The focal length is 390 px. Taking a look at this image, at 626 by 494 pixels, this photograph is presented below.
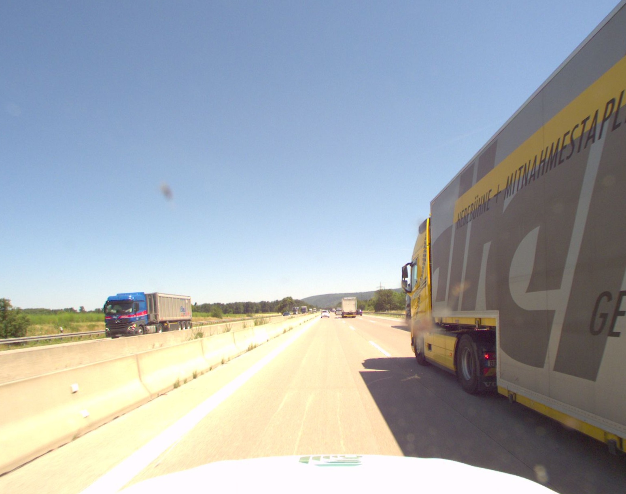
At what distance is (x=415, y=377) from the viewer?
26.9 feet

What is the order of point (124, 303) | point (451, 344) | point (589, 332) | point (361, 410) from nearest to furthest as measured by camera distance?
point (589, 332), point (361, 410), point (451, 344), point (124, 303)

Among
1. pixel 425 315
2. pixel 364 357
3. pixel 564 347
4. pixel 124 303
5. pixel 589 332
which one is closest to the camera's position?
pixel 589 332

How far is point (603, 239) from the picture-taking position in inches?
137

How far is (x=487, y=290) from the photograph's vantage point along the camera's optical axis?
593cm

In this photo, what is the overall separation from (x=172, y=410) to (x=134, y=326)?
29577mm

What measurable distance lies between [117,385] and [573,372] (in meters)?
6.25

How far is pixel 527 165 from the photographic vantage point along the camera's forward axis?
16.3ft

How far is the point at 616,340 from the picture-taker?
3.19m

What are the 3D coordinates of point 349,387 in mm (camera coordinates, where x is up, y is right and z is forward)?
(-2724, 715, 7351)

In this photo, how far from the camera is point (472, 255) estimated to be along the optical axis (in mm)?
6599

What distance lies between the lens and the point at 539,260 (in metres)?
4.54

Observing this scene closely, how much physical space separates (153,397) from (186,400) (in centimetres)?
69

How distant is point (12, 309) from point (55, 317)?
54.6 feet

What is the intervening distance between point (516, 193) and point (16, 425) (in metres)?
6.46

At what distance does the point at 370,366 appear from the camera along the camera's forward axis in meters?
10.1

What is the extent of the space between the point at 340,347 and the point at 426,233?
6.91 metres

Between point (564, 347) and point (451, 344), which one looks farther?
point (451, 344)

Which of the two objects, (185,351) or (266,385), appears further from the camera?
(185,351)

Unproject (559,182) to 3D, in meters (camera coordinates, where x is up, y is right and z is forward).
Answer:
(0.65, 2.62, 4.24)

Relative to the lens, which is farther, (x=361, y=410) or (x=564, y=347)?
(x=361, y=410)

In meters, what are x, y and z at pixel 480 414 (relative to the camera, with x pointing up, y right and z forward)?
(-2.34, 2.37, 5.19)

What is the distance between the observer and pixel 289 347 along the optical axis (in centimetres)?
1559
